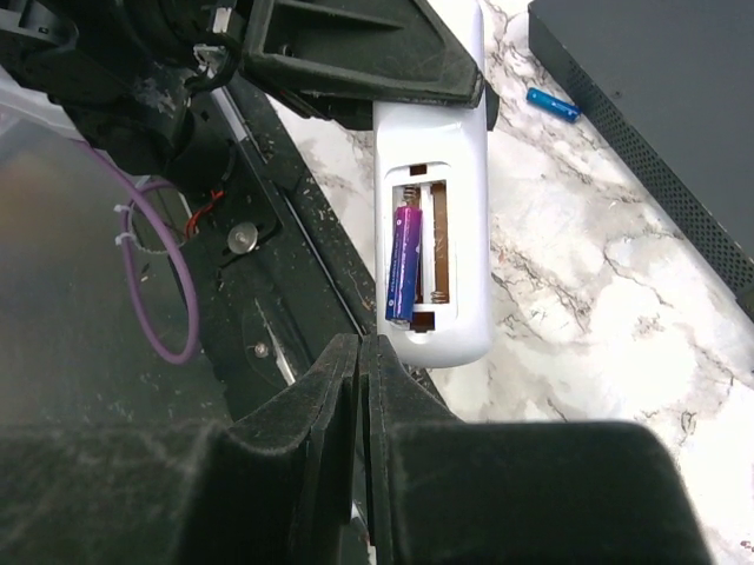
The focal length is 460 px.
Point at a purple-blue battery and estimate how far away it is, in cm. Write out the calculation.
Location: (407, 234)
Edge pixels: (398, 320), (410, 208)
Size in pixels = √((410 - 398)² + (320 - 208)²) = 113 px
Real size ≈ 4.2 cm
Depth = focal length × real size / size in pixels = 460 × 4.2 / 113 = 17.1 cm
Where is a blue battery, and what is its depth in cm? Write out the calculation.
Location: (540, 99)
Edge pixels: (528, 92), (578, 117)
Size in pixels = √((578 - 528)² + (117 - 92)²) = 56 px
Real size ≈ 4.2 cm
Depth = focal length × real size / size in pixels = 460 × 4.2 / 56 = 34.5 cm
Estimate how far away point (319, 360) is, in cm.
11.5
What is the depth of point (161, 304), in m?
0.421
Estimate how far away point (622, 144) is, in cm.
31.1
